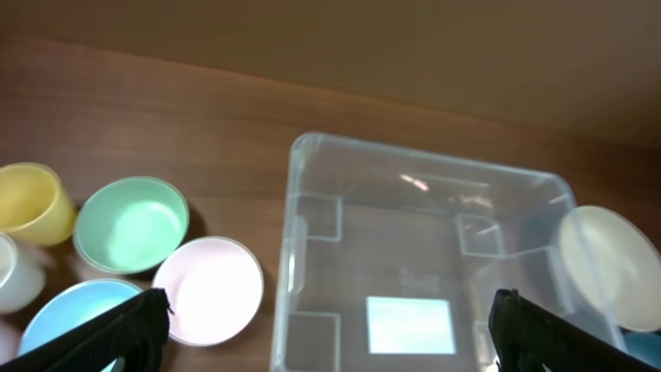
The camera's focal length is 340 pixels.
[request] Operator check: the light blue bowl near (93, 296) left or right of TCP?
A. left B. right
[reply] A
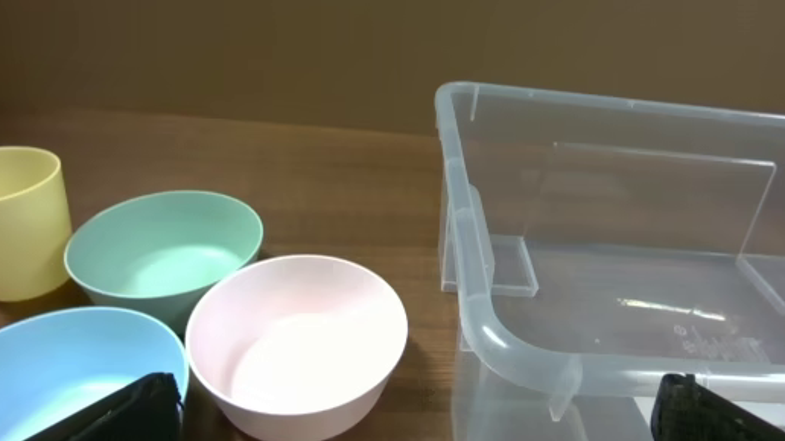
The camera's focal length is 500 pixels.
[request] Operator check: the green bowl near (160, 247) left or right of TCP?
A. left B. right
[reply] A
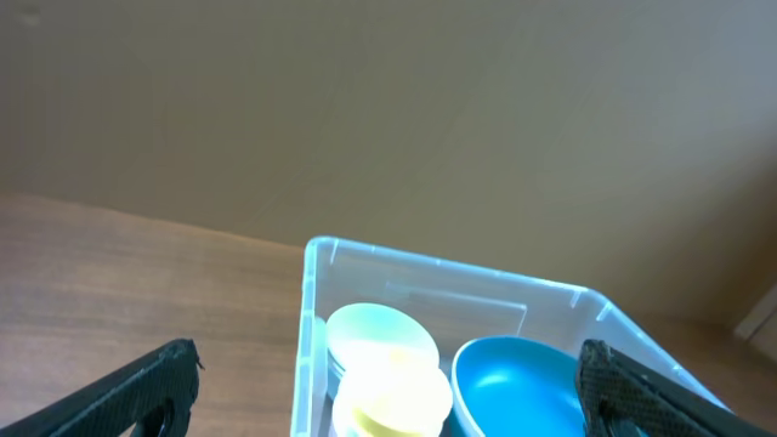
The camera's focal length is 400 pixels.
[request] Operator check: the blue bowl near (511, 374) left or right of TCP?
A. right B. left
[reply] A
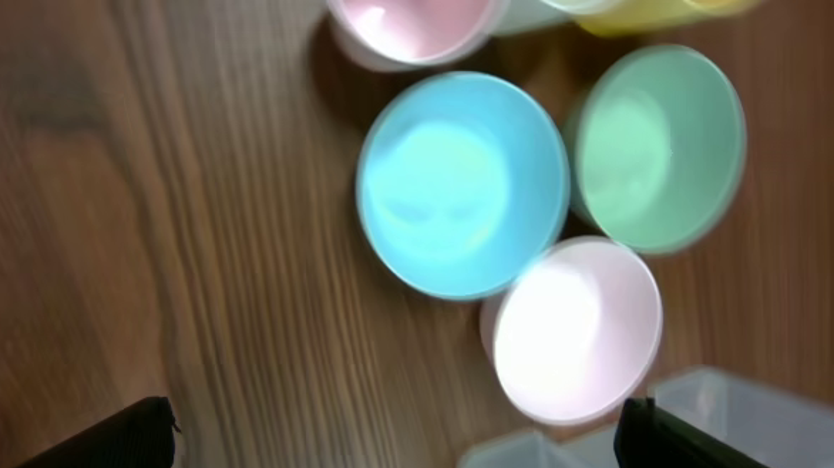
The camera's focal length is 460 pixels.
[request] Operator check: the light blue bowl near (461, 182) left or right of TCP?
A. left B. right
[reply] B
